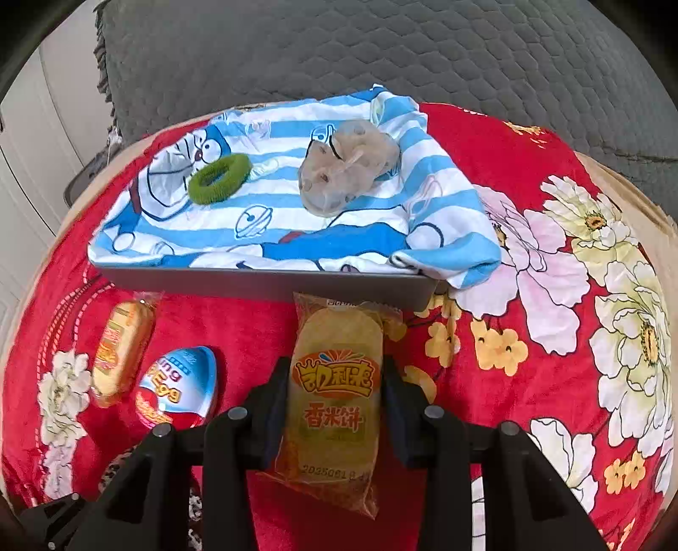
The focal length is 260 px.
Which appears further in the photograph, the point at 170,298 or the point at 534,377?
the point at 170,298

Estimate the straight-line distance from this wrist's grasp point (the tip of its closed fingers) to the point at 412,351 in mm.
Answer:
43

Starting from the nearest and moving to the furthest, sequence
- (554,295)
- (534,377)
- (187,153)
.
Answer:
(534,377) < (554,295) < (187,153)

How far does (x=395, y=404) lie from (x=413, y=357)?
0.057 m

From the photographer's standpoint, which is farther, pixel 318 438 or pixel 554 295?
pixel 554 295

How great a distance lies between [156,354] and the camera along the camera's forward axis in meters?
0.157

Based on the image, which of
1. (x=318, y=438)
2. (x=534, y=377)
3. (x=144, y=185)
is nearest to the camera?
(x=318, y=438)

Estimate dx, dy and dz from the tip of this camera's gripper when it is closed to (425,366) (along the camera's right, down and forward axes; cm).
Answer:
(4.7, 0.2, 0.5)

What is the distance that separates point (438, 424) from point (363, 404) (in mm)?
34

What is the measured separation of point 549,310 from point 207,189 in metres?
0.311

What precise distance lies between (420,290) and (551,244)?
147 millimetres

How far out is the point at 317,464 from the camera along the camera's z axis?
8.4 centimetres

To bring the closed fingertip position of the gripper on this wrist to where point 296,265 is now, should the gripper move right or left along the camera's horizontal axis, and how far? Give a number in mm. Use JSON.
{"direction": "left", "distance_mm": 24}

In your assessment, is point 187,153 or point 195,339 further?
point 187,153

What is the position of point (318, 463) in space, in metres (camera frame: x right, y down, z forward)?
(-0.007, 0.064, 0.084)

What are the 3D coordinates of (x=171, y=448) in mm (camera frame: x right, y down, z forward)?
(-49, 45, 56)

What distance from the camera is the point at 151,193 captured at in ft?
0.736

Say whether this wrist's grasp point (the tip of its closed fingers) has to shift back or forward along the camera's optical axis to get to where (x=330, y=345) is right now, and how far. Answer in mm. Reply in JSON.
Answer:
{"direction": "back", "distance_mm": 21}

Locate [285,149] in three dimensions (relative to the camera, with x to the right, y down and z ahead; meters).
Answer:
(-0.062, -0.174, 0.270)

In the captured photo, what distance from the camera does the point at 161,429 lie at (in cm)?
6.2

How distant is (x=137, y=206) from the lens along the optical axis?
210 mm

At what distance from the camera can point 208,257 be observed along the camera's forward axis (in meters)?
0.155

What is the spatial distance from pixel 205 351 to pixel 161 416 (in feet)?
0.166

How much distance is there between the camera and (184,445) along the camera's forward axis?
6.3 cm

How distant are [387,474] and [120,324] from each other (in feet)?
0.680

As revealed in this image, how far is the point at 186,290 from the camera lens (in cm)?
17.4

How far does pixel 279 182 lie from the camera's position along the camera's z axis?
236 mm
